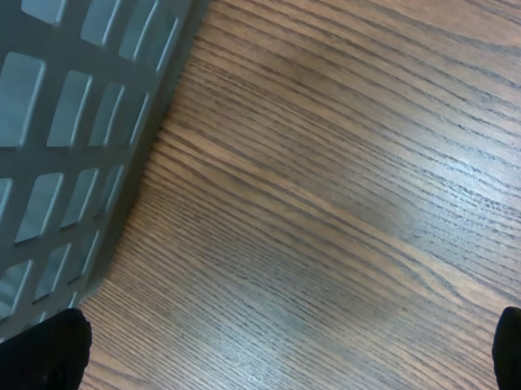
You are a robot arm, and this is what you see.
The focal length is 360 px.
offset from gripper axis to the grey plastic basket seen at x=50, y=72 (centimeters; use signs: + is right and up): (-6.9, 6.0)
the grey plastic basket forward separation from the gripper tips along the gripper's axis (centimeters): 4.3
